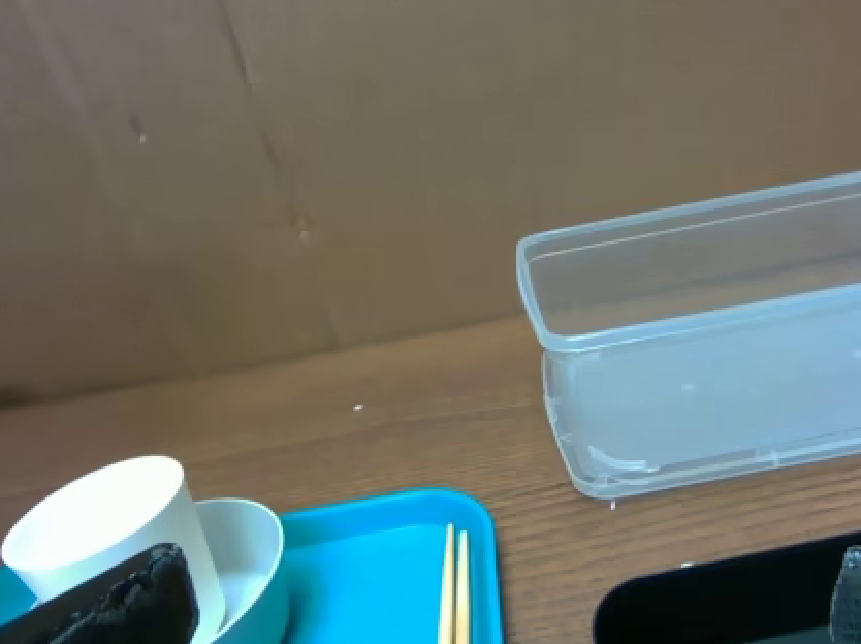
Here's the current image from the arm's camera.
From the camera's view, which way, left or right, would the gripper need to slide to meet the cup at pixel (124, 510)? left
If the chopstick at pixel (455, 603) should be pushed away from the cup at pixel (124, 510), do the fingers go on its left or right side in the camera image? left
